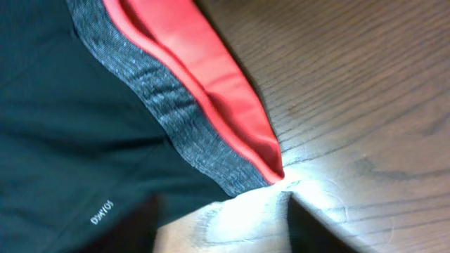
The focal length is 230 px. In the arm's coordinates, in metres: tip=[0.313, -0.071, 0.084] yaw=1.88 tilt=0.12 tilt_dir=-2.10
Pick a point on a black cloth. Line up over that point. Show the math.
Black cloth: at (91, 159)
Spot straight below the gripper: (232, 133)
Error right in the picture ≈ -0.130 m
Error up in the picture ≈ -0.034 m
Picture right, in the arm's axes = (cos(yaw), sin(yaw)) = (cos(1.88), sin(1.88)) = (-0.304, 0.953)
Picture up, in the arm's axes = (-sin(yaw), cos(yaw)) = (-0.953, -0.304)
Move = error right · picture right + error up · picture up = -0.130 · (-0.304, 0.953) + (-0.034) · (-0.953, -0.304) = (0.072, -0.114) m
Target = tip + move = (0.313, -0.071) + (0.072, -0.114) = (0.385, -0.185) m
Length of the move = √(0.072² + (-0.114)²) = 0.135 m
Lined up before the move (within 0.02 m)? 0.135 ≥ 0.02, so no
